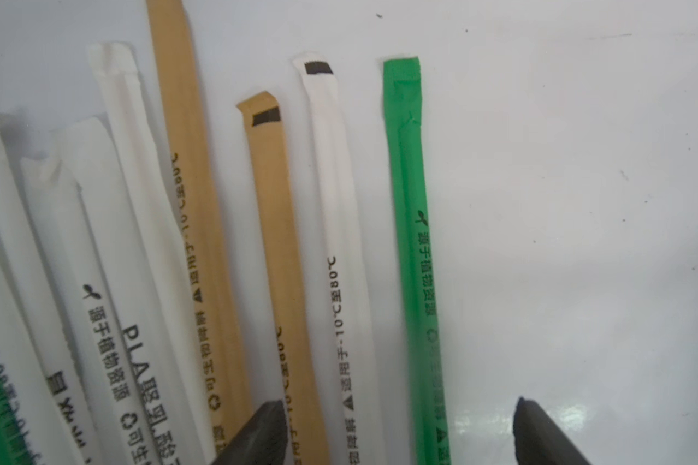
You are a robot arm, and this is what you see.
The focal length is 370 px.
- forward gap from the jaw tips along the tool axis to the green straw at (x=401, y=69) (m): 0.09
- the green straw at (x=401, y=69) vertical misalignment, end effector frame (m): up 0.07
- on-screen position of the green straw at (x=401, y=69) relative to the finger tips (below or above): above
